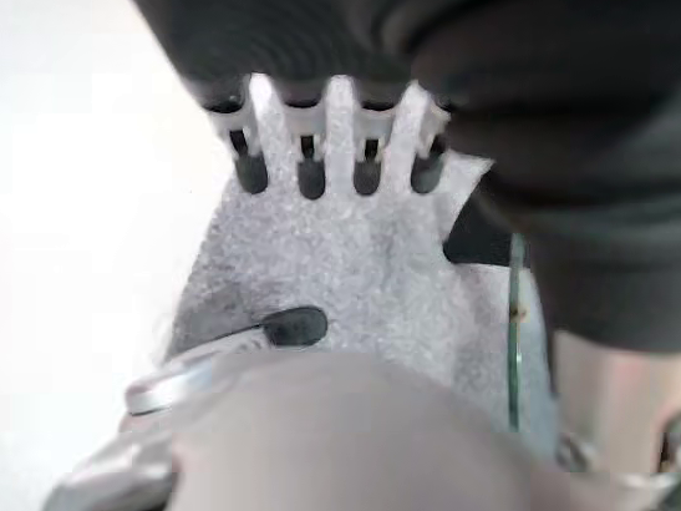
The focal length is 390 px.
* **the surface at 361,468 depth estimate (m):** 0.12
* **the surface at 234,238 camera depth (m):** 0.66
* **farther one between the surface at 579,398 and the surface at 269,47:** surface at 579,398
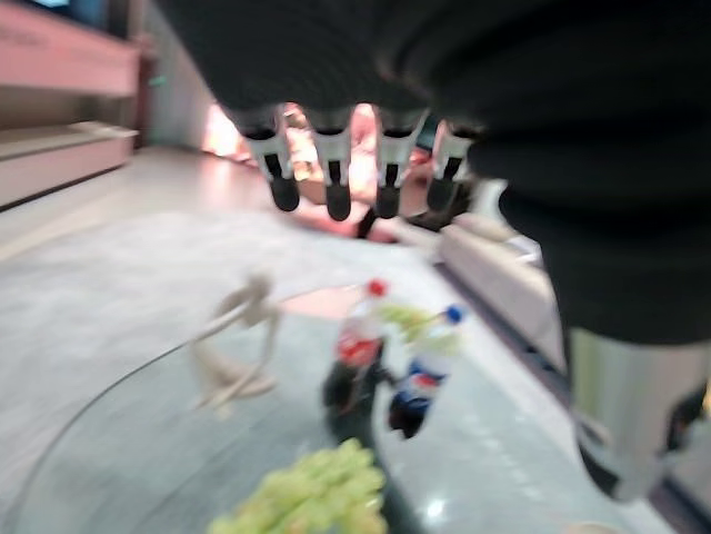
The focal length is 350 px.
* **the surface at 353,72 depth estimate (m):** 0.07
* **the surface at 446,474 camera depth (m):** 0.50
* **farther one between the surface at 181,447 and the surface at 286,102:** surface at 181,447
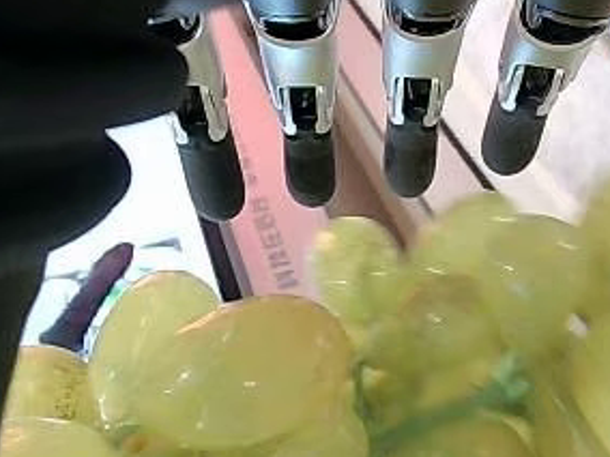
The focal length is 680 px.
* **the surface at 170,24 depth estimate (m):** 0.08
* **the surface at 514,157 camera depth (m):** 0.17
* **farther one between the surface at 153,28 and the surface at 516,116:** surface at 516,116
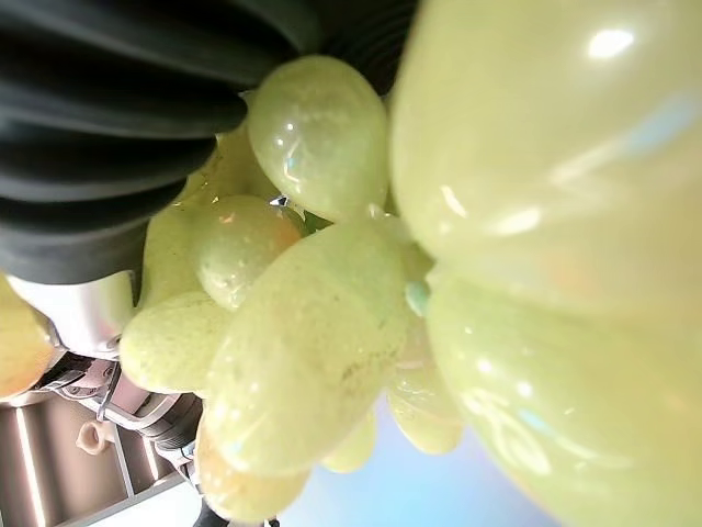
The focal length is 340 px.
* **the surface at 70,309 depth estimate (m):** 0.07
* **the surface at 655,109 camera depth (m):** 0.04
